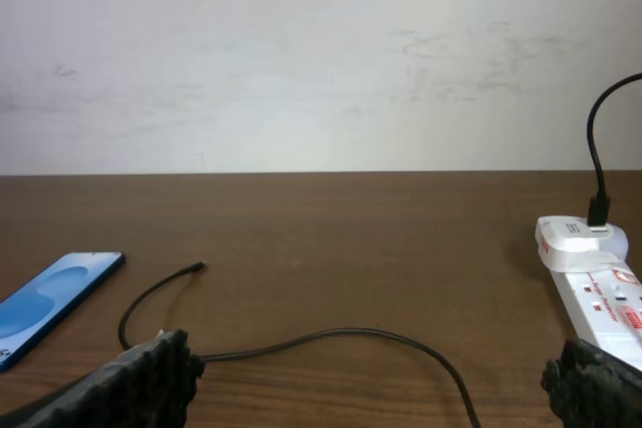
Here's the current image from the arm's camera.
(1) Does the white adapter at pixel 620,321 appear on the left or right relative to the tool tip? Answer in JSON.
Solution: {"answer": "right"}
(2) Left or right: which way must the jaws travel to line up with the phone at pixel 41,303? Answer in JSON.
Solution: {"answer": "left"}
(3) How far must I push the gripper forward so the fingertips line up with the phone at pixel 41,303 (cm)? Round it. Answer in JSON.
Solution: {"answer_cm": 23}
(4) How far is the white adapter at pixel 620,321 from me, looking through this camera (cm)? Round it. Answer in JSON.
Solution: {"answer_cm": 29}
